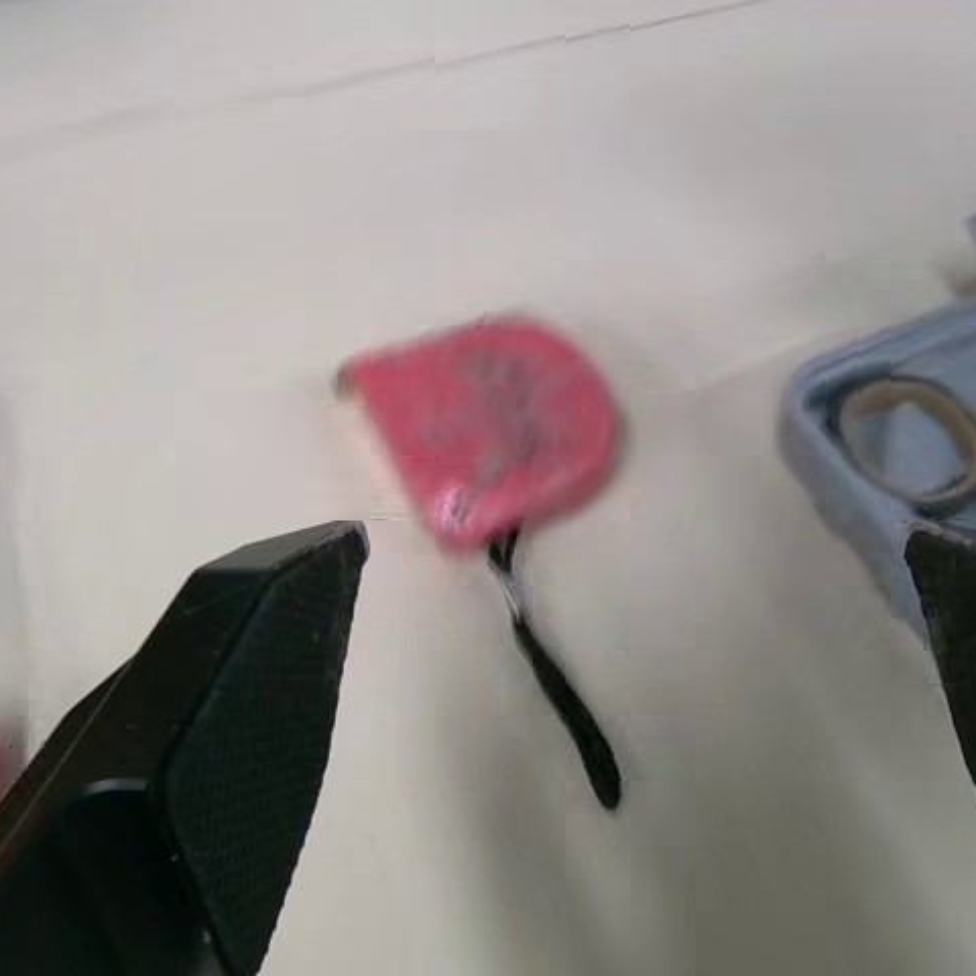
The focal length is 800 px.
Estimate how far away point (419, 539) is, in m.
0.190
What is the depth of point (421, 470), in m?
0.186
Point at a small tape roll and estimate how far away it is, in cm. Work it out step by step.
Position in the image: (879, 395)
Edge pixels: (859, 385), (972, 499)
Apparent size = √((972 − 859)² + (499 − 385)²) = 161 px
Real size ≈ 4.2 cm
Distance = focal length × real size ÷ apparent size = 800 × 4.2 ÷ 161 = 20.9 cm
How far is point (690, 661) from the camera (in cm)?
17.9
